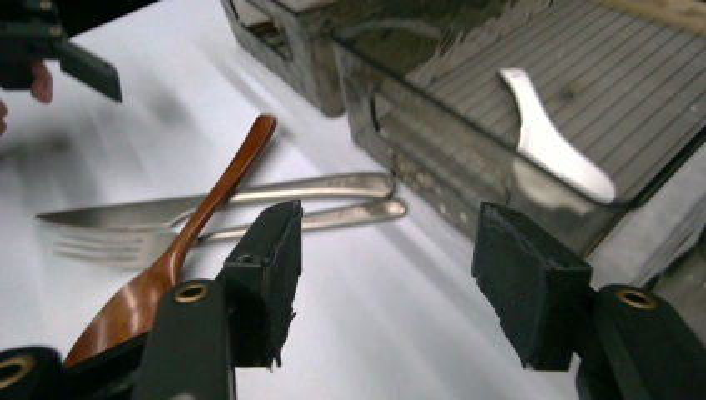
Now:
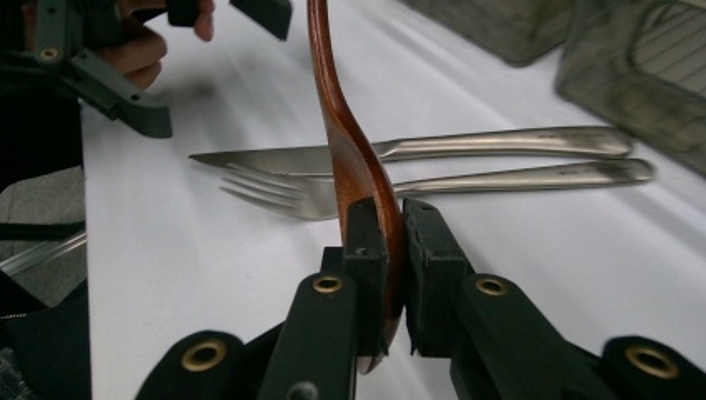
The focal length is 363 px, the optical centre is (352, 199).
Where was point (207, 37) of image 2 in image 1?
[46, 99]
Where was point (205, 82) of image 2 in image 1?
[62, 135]
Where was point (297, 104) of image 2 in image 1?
[147, 156]
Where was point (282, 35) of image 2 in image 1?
[117, 98]
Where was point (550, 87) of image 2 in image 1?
[350, 136]
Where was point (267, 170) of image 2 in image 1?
[110, 226]
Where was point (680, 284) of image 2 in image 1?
[404, 296]
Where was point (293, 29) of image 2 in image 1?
[153, 78]
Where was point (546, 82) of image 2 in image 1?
[349, 132]
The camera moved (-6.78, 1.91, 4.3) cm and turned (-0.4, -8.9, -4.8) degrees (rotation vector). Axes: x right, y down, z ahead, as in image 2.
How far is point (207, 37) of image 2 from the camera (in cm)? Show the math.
Match in image 1: (46, 99)
Lens distortion: small
Without the rotation = (46, 99) rotated by (0.4, 8.9, 4.8) degrees = (140, 86)
Shift in x = 140 - 207 = -67 px
Pixels from centre = 140 - 352 = -212 px
Depth = (focal length * move right - pixels from centre * move ahead) / shift = (363 * (-6.78) - (-212) * 4.3) / (-67) = (-2461.14 - (-911.6)) / (-67) = -1549.54 / (-67) = 23.1 cm
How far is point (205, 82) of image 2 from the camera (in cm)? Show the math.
Match in image 1: (62, 135)
Lens distortion: small
Without the rotation = (62, 135) rotated by (0.4, 8.9, 4.8) degrees = (150, 119)
Shift in x = 150 - 205 = -55 px
Pixels from centre = 150 - 352 = -202 px
Depth = (focal length * move right - pixels from centre * move ahead) / shift = (363 * (-6.78) - (-202) * 4.3) / (-55) = (-2461.14 - (-868.6)) / (-55) = -1592.54 / (-55) = 29.0 cm
